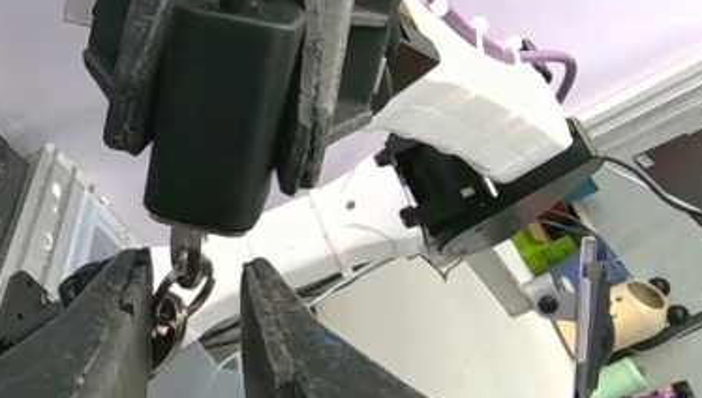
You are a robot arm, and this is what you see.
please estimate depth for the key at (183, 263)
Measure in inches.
~5.2 inches
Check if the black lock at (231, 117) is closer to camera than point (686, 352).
yes
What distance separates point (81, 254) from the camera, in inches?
~31.0 inches
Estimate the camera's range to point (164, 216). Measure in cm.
~11.9 centimeters
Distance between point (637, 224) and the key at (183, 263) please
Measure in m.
~3.573 meters
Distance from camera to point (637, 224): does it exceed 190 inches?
no
